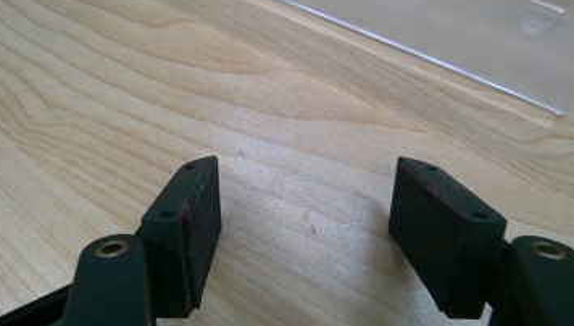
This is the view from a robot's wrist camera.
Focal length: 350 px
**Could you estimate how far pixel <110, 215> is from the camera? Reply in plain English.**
Somewhere near 114 mm.

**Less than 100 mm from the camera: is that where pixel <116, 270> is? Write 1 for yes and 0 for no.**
1

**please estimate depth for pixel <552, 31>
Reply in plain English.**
It's about 117 mm away.

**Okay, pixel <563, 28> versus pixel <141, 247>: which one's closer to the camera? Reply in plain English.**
Pixel <141, 247> is nearer the lens.

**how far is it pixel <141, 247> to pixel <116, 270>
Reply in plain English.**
Best guess: 6 mm.

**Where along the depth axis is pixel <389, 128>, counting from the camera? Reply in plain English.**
134 mm from the camera.

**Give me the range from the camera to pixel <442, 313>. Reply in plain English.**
Looks like 101 mm.

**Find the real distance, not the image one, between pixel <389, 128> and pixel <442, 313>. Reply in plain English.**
About 66 mm, straight-line.

